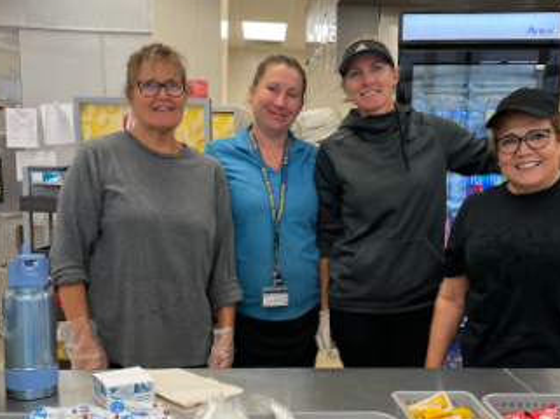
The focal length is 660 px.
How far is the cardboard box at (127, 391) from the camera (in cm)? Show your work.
Endpoints: (93, 390), (154, 390)
Real size ≈ 13.1 cm
Size in pixels = 154 − 93 = 61 px
Depth = focal length × real size ÷ size in pixels = 660 × 13.1 ÷ 61 = 141.7 cm
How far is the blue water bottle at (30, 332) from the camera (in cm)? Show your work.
Endpoints: (25, 246), (30, 400)
Real size ≈ 34.5 cm
Size in pixels = √((30 − 25)² + (400 − 246)²) = 154 px
Depth = focal length × real size ÷ size in pixels = 660 × 34.5 ÷ 154 = 147.9 cm
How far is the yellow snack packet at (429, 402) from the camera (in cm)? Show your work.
Endpoints: (408, 407), (453, 406)
Real size ≈ 8.7 cm
Size in pixels = √((453 − 408)² + (407 − 406)²) = 45 px
Depth = focal length × real size ÷ size in pixels = 660 × 8.7 ÷ 45 = 127.6 cm
